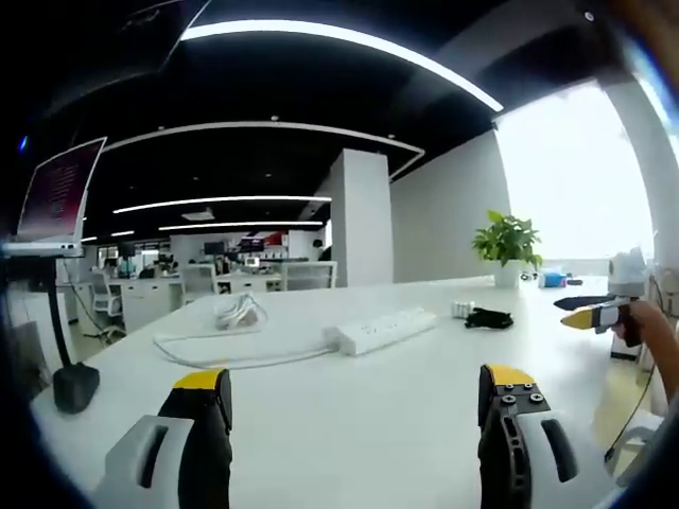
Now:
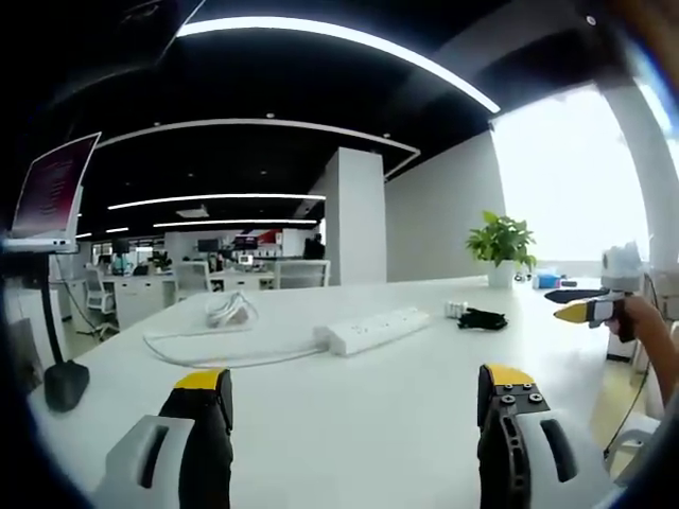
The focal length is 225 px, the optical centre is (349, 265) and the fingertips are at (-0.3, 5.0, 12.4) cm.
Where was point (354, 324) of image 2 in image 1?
[363, 325]
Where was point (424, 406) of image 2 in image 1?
[432, 404]
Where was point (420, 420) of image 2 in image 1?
[428, 417]
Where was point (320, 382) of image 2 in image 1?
[330, 381]
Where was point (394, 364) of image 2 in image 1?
[402, 363]
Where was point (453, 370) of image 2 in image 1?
[459, 371]
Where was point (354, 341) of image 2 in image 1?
[364, 342]
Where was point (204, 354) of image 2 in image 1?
[214, 356]
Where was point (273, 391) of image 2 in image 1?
[283, 391]
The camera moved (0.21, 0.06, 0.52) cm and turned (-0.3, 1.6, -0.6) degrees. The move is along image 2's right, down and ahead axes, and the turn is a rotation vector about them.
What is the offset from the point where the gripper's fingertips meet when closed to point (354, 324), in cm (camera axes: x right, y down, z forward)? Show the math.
In image 1: (363, 325)
Lens distortion: small
With the camera's turn undone = (363, 325) rotated by (0.3, -1.6, 0.6) degrees = (356, 324)
Shift in x = 356 − 354 = 2 px, too small to triangulate
Depth by eye ≈ 33.3 cm
Right of the camera ≈ 0.8 cm
Down from the camera ≈ 8.9 cm
Offset = (right, down, depth) − fingertips = (0.8, 8.9, 33.3) − (-0.3, 5.0, 12.4) = (1.1, 3.9, 20.9) cm
Between the fingers? no
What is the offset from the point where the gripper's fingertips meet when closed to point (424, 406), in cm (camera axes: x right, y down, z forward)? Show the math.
In image 1: (432, 404)
Lens distortion: too large to triangulate
Depth by eye ≈ 16.7 cm
Right of the camera ≈ 6.9 cm
Down from the camera ≈ 12.8 cm
Offset = (right, down, depth) − fingertips = (6.9, 12.8, 16.7) − (-0.3, 5.0, 12.4) = (7.2, 7.8, 4.3) cm
Between the fingers? no
